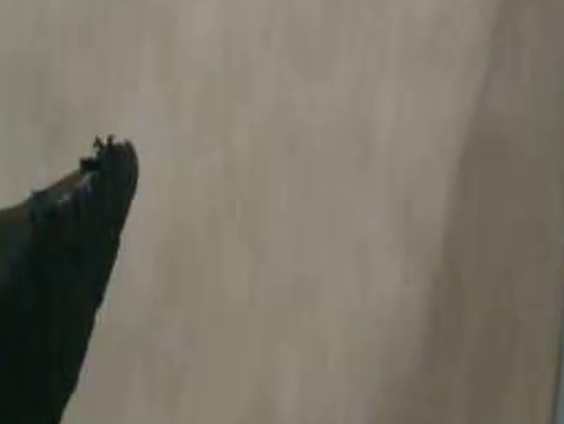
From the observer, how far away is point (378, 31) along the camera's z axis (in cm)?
64.8

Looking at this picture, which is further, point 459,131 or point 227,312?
point 459,131

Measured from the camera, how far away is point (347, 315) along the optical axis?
1.563ft

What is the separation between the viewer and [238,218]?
1.595ft

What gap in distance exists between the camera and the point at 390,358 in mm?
471

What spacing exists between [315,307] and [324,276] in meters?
0.023

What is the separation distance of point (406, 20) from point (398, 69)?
0.217 feet

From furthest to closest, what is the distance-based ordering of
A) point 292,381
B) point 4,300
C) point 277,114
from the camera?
point 277,114 > point 292,381 > point 4,300

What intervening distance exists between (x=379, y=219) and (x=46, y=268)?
1.470 ft

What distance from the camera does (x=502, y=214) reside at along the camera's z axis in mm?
582

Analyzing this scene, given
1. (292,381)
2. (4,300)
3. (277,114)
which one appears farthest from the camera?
(277,114)

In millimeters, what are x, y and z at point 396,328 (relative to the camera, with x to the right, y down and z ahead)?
(86, 65, 485)

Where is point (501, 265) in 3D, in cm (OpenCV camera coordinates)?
(19.0, 3.5, 55.0)

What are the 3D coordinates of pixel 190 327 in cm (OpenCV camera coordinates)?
(-5.7, 5.5, 43.3)

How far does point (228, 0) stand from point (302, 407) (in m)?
0.294

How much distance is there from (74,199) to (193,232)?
1.197 ft

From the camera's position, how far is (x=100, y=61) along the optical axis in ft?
1.680

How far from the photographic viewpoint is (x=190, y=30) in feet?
1.836

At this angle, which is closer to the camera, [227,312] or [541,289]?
[227,312]

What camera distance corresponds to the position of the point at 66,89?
0.488 metres

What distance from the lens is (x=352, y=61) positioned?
61.0cm

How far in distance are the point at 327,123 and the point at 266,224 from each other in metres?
0.108

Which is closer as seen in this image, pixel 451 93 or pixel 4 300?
pixel 4 300
